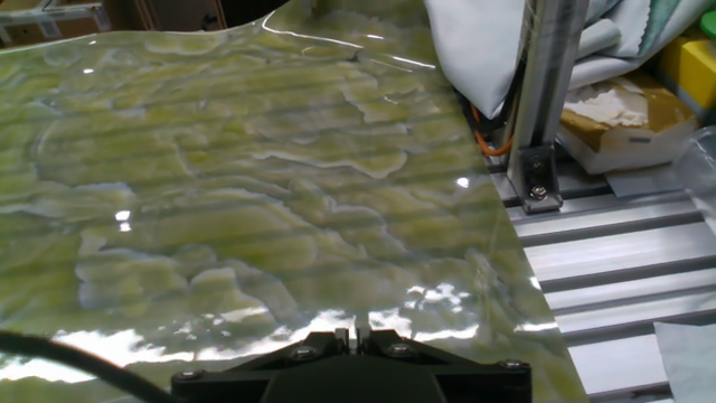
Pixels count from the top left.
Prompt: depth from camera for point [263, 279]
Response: 36.7 centimeters

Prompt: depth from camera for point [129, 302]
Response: 36.0 centimeters

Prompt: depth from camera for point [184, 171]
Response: 45.2 centimeters

